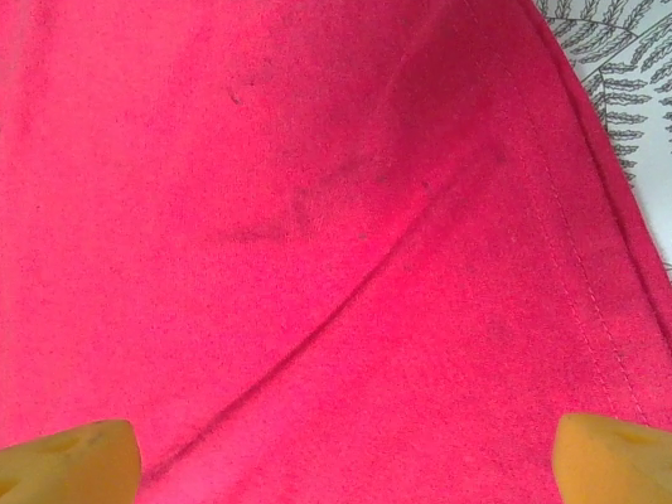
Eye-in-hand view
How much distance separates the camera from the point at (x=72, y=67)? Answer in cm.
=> The camera is 27.7 centimeters from the point at (x=72, y=67).
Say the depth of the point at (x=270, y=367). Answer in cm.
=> It's 21.0 centimeters away.
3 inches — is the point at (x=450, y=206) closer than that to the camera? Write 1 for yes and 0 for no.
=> 0
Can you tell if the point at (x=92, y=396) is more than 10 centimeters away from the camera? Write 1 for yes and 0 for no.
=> 1
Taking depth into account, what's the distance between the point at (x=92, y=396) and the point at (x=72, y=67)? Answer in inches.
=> I get 7.3 inches.
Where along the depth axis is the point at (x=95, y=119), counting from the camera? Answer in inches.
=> Looks like 10.5 inches.
